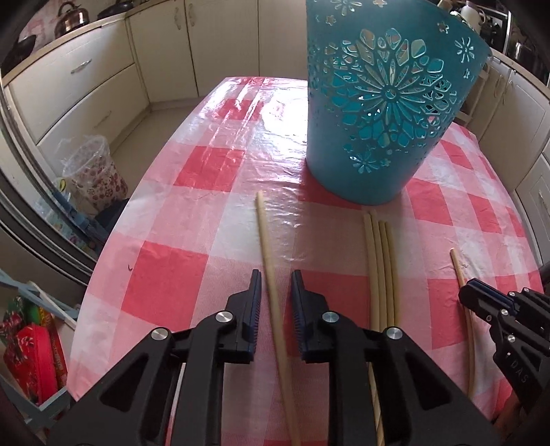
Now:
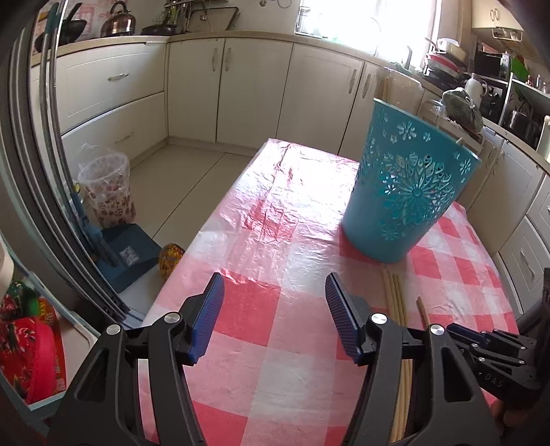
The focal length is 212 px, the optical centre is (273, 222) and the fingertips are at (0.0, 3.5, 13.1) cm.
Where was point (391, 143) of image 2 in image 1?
[329, 27]
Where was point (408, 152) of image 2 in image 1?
[357, 31]
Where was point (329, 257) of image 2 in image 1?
[283, 204]
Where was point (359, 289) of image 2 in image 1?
[326, 246]
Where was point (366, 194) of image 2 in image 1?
[319, 110]
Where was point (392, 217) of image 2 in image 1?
[361, 138]
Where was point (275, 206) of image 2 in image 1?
[217, 150]
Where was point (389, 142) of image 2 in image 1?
[327, 27]
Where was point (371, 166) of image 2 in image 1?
[314, 69]
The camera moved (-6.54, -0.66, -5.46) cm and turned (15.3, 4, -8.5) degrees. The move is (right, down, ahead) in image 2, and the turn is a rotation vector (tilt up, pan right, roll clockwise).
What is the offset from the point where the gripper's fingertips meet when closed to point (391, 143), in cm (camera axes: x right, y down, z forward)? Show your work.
Match in image 1: (329, 27)
Lens distortion: too large to triangulate
Estimated depth ≈ 15.5 cm
Right of the camera ≈ 10.3 cm
Down from the camera ≈ -6.9 cm
From the fingertips = (right, down, depth) - fingertips = (10.3, -6.9, 15.5) - (0.0, 3.5, 13.1) = (10.3, -10.4, 2.4) cm
Is that point where the fingertips would close? no
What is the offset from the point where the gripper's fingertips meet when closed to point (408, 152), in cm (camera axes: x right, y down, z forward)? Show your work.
Match in image 1: (357, 31)
Lens distortion: too large to triangulate
Estimated depth ≈ 14.3 cm
Right of the camera ≈ 11.2 cm
Down from the camera ≈ -5.8 cm
From the fingertips = (right, down, depth) - fingertips = (11.2, -5.8, 14.3) - (0.0, 3.5, 13.1) = (11.2, -9.3, 1.2) cm
Is that point where the fingertips would close? no
